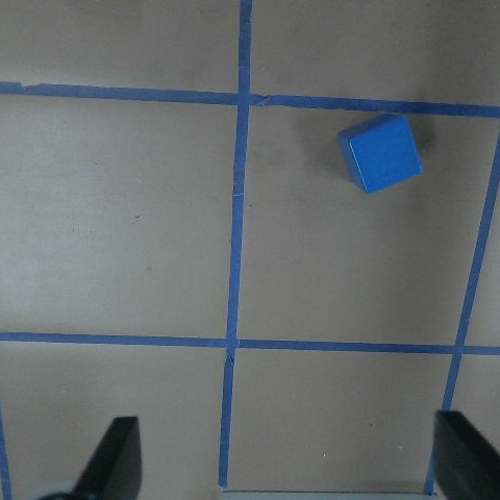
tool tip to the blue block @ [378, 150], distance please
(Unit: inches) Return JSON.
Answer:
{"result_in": 11.1}
